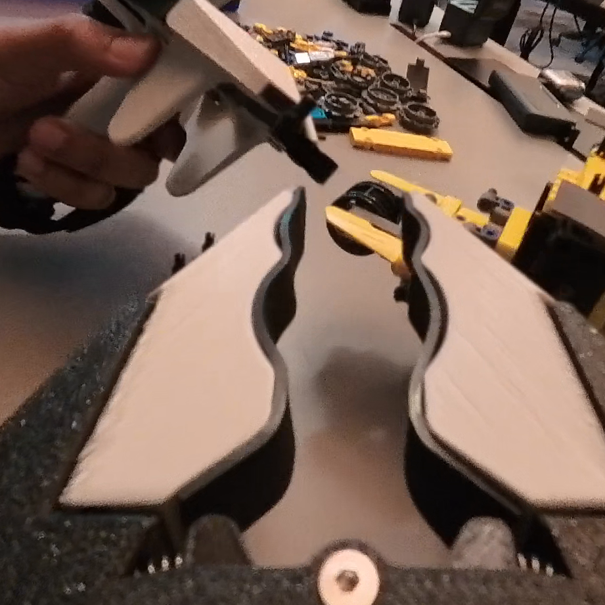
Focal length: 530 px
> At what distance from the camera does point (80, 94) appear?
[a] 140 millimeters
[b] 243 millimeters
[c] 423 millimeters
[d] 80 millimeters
b
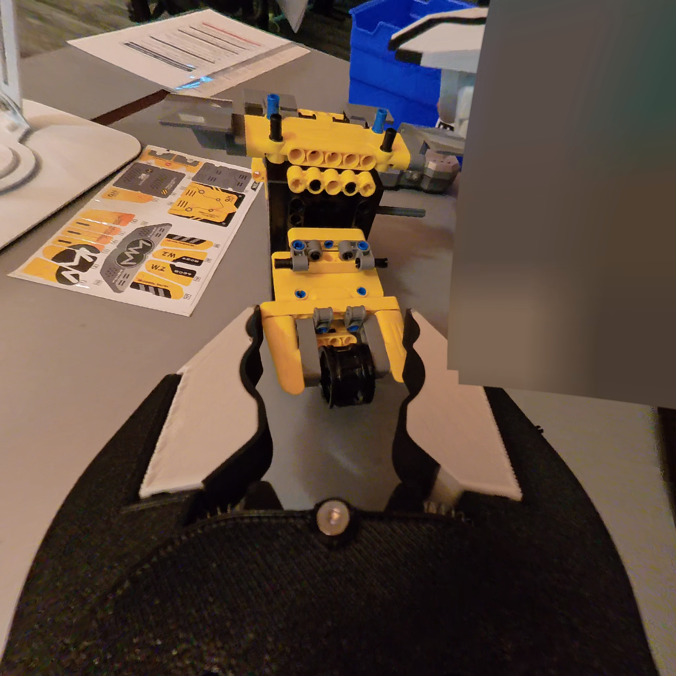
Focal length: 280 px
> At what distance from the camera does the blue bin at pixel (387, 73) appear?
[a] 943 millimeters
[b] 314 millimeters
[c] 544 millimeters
b
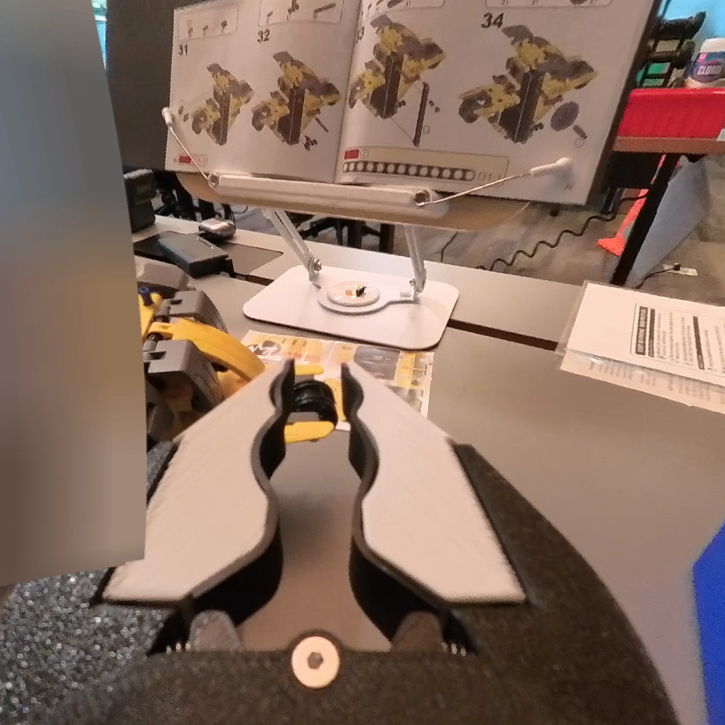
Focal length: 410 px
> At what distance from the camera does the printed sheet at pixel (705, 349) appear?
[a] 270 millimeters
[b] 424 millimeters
b
